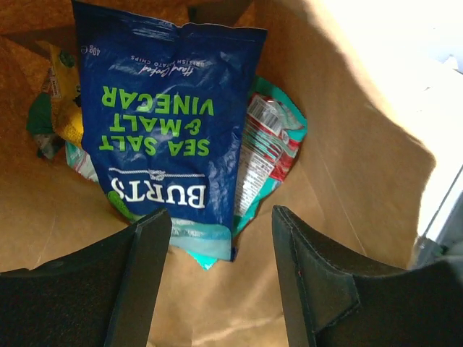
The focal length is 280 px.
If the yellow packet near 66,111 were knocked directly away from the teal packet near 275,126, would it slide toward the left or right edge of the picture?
left
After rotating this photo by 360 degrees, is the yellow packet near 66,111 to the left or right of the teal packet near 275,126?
left
